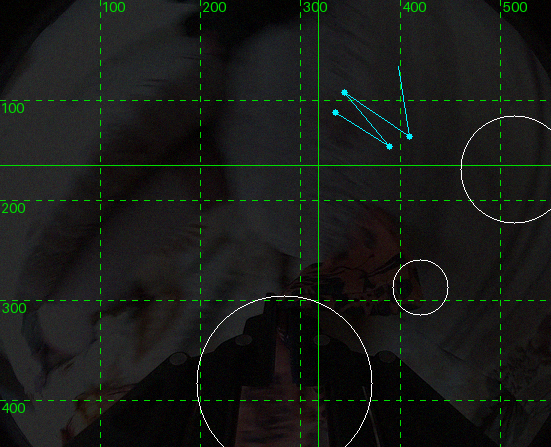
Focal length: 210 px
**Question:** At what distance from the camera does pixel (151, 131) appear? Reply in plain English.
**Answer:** Pixel (151, 131) lies at roughly 0.270 metres from the camera.

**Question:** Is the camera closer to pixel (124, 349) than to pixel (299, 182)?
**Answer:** no

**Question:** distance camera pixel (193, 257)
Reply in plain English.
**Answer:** The depth of pixel (193, 257) is 0.371 metres.

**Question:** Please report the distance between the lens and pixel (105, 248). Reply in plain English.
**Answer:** The range from the camera to pixel (105, 248) is 0.341 metres.

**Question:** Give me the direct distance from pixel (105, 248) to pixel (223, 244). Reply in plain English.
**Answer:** Between pixel (105, 248) and pixel (223, 244), the distance is 0.273 metres.

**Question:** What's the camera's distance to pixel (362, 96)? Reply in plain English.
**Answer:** The camera is separated from pixel (362, 96) by 0.135 metres.

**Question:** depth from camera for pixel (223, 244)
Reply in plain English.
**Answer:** Measured from the camera, pixel (223, 244) is 0.381 metres away.

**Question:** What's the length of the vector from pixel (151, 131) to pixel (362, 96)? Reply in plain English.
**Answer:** Between pixel (151, 131) and pixel (362, 96), the distance is 0.319 metres.

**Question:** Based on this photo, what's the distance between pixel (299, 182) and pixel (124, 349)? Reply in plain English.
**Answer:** Measured in 3D, the distance from pixel (299, 182) to pixel (124, 349) is 0.430 metres.

